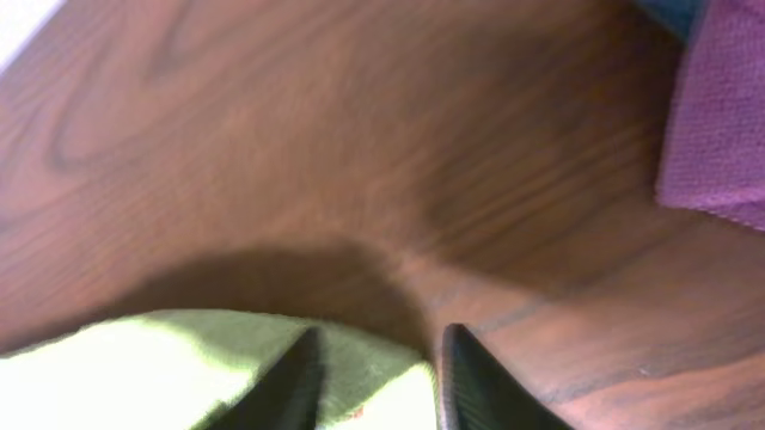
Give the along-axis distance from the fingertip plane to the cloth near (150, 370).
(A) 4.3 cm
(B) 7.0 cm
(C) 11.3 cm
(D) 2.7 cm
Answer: B
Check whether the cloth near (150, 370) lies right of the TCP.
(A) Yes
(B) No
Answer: B
